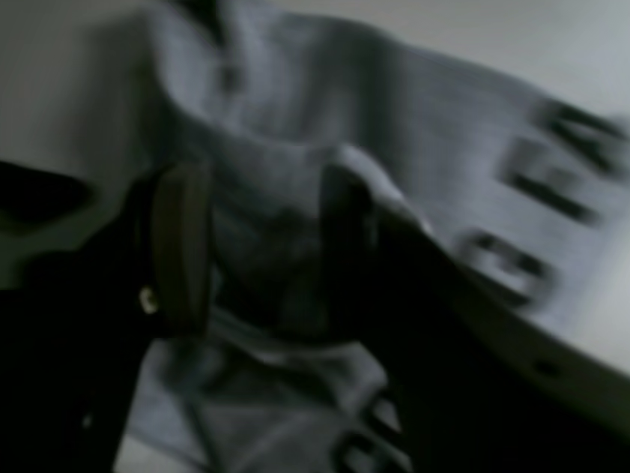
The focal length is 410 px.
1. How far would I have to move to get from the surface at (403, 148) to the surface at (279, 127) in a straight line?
Looks like 54 millimeters.
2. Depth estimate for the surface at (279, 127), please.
179 millimeters from the camera.
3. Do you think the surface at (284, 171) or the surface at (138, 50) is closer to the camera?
It looks like the surface at (284, 171) is nearer.
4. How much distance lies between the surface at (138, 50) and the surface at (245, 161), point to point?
That's roughly 108 millimeters.
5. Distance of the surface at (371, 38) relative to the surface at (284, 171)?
The distance is about 81 millimeters.
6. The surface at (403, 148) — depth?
181 millimeters or so.
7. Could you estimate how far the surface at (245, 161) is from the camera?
It's roughly 171 millimeters from the lens.
